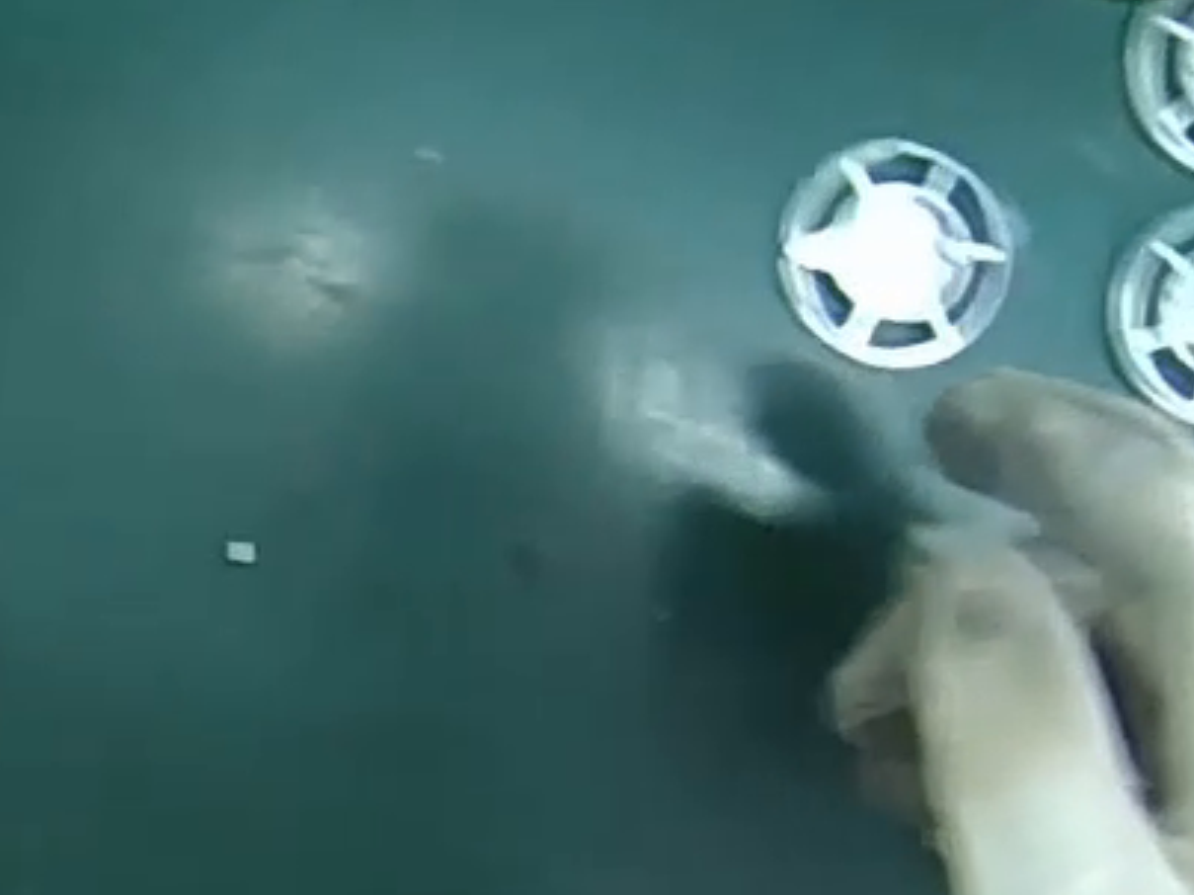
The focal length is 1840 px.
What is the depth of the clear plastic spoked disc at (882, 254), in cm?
33.6
